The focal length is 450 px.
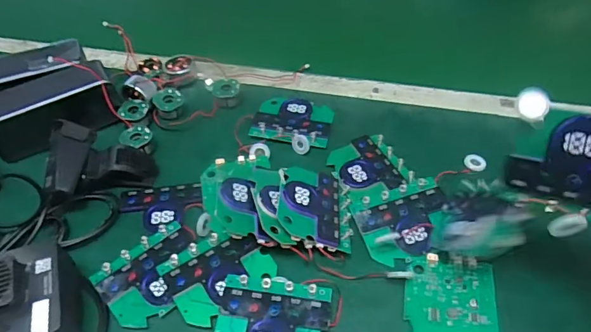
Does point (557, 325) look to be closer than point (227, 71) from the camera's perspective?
Yes

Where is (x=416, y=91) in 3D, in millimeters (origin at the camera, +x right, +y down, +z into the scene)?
(140, -86, 523)

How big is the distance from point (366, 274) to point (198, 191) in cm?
17.4

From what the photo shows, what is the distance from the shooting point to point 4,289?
31.1cm

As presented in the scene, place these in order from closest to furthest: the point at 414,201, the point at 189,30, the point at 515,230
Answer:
the point at 515,230 → the point at 414,201 → the point at 189,30

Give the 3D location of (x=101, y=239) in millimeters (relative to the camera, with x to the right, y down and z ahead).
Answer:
(-171, 65, 401)

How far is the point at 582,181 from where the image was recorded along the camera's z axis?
276 millimetres

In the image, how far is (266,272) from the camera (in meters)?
0.371

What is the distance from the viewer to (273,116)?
487 millimetres

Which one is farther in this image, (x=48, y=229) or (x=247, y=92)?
(x=247, y=92)

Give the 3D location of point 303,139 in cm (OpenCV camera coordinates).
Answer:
(0.8, -2.7, 46.0)

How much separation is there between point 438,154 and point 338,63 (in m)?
0.699

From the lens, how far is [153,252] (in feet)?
1.256

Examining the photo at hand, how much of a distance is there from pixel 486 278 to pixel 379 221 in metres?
0.095

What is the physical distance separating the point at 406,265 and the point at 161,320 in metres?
0.201

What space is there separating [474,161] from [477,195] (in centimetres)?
8.8

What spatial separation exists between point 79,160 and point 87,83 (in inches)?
3.75

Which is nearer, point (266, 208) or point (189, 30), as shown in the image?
point (266, 208)

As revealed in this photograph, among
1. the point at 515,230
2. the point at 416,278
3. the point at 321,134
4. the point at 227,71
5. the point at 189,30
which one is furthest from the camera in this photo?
the point at 189,30

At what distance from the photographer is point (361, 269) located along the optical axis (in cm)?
37.9

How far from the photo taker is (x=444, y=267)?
0.370 m

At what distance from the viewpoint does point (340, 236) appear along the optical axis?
1.256 feet

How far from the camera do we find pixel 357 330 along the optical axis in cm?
34.3
